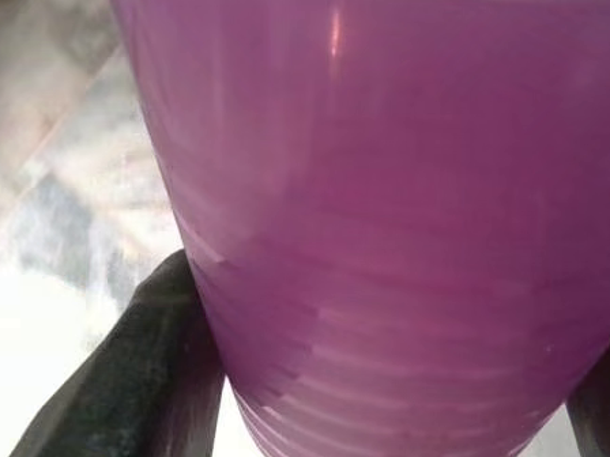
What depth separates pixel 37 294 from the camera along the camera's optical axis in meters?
0.750

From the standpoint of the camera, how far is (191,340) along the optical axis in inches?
2.72

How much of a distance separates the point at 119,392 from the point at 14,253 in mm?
813

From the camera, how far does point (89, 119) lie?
0.847 metres

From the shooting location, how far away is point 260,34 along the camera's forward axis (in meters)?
0.055

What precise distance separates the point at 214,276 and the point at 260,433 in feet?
0.120

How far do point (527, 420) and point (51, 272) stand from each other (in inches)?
30.76

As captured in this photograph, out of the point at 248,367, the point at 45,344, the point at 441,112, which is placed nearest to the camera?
the point at 441,112

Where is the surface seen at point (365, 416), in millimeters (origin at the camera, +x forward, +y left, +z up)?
(67, -8, -24)

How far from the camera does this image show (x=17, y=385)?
0.715 metres

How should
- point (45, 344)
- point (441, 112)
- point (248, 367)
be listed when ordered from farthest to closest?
point (45, 344)
point (248, 367)
point (441, 112)

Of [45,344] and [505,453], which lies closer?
[505,453]

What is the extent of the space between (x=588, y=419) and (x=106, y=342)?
66 mm

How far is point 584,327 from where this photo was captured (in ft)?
0.193

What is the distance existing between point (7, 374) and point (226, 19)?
790 mm

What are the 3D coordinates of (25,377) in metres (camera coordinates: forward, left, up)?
(0.714, 0.355, -0.190)

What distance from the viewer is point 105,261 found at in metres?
0.751

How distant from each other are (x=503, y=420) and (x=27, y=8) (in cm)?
107.1

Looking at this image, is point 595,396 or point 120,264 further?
point 120,264

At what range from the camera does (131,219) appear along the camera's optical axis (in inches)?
30.30

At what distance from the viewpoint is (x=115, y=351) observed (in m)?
0.065

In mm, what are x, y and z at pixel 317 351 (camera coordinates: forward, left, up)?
(61, -1, -14)
